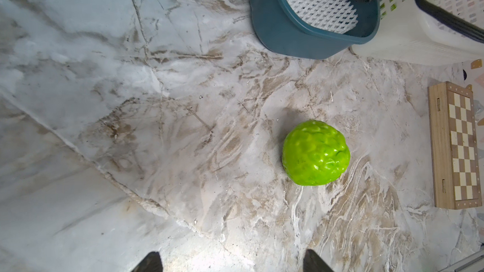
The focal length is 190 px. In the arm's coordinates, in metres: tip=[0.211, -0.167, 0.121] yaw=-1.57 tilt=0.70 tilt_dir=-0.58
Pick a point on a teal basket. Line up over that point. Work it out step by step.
Teal basket: at (286, 34)
Spot straight below the gripper: (189, 216)
Gap right in the picture ≈ 0.092 m
Gap up in the picture ≈ 0.182 m
Picture right, in the arm's axes = (cos(yaw), sin(yaw)) = (cos(-1.57), sin(-1.57)) = (0.001, -1.000)
Picture up, in the arm's axes = (-sin(yaw), cos(yaw)) = (1.000, 0.001)
Move = gap right × picture right + gap up × picture up = 0.092 × (0.001, -1.000) + 0.182 × (1.000, 0.001) = (0.182, -0.092) m
Target = tip + move = (0.211, -0.167) + (0.182, -0.092) = (0.393, -0.259) m
Length of the move = √(0.182² + (-0.092)²) = 0.204 m
Already lined up (within 0.02 m)? 0.204 ≥ 0.02, so no
